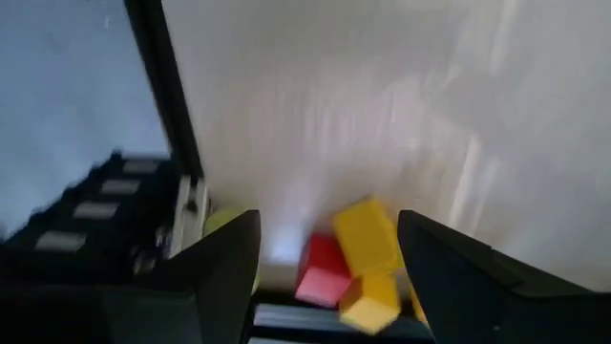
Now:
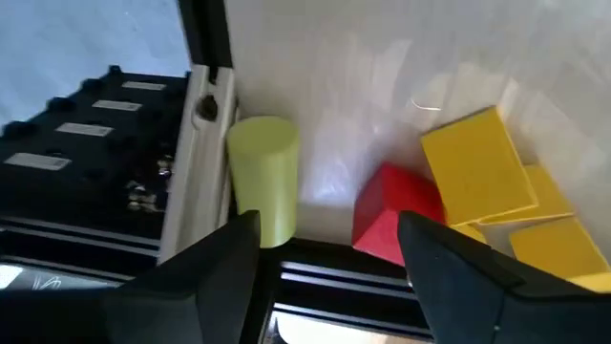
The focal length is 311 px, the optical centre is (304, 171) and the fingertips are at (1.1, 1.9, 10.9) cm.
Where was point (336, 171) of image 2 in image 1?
[281, 240]
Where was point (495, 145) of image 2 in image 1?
[374, 220]
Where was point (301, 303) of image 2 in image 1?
[269, 335]
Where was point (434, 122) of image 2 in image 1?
[340, 205]
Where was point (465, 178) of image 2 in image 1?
[359, 242]
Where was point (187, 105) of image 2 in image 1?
[178, 206]
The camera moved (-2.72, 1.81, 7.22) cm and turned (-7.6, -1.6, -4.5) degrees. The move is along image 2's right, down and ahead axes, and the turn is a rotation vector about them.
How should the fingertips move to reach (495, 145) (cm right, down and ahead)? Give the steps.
Match in image 1: (374, 220)
Lens distortion: small
With the camera's turn undone = (374, 220) rotated by (7.6, 1.6, 4.5) degrees = (380, 184)
Disparity in x = 380 − 495 = -115 px
Pixels from centre = 380 − 304 = 76 px
Depth = (focal length × move right − pixels from centre × move ahead) / disparity = (311 × (-2.72) − 76 × 7.22) / (-115) = (-845.92 − 548.72) / (-115) = -1394.64 / (-115) = 12.1 cm
Right of the camera = (x − centre x) × depth / focal length = (495 − 304) × 12.1 / 311 = 7.4 cm
Down from the camera = (y − centre y) × depth / focal length = (145 − 171) × 12.1 / 311 = -1.0 cm
From the fingertips = (right, down, depth) − fingertips = (7.4, -1.0, 12.1) − (1.1, 1.9, 10.9) = (6.3, -2.9, 1.2) cm
Between the fingers? no
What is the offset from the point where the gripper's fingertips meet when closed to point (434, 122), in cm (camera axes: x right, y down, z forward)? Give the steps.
Match in image 1: (340, 205)
Lens distortion: small
With the camera's turn undone = (340, 205) rotated by (7.6, 1.6, 4.5) degrees = (347, 167)
Disparity in x = 347 − 434 = -87 px
Pixels from centre = 347 − 304 = 43 px
Depth = (focal length × move right − pixels from centre × move ahead) / disparity = (311 × (-2.72) − 43 × 7.22) / (-87) = (-845.92 − 310.46) / (-87) = -1156.38 / (-87) = 13.3 cm
Right of the camera = (x − centre x) × depth / focal length = (434 − 304) × 13.3 / 311 = 5.6 cm
Down from the camera = (y − centre y) × depth / focal length = (122 − 171) × 13.3 / 311 = -2.1 cm
From the fingertips = (right, down, depth) − fingertips = (5.6, -2.1, 13.3) − (1.1, 1.9, 10.9) = (4.5, -4.0, 2.4) cm
Between the fingers? no
